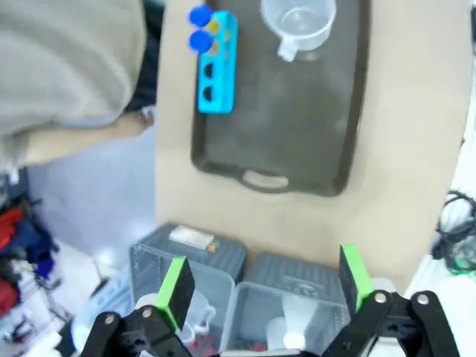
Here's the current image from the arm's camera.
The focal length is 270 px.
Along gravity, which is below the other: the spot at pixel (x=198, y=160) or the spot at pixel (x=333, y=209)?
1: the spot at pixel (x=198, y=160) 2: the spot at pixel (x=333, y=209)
2

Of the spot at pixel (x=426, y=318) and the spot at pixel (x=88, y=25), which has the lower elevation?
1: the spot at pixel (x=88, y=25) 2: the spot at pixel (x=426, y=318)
1

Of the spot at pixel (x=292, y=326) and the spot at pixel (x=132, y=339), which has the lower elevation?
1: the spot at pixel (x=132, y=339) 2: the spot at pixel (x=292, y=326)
2

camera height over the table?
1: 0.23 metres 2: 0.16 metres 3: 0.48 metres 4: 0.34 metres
3

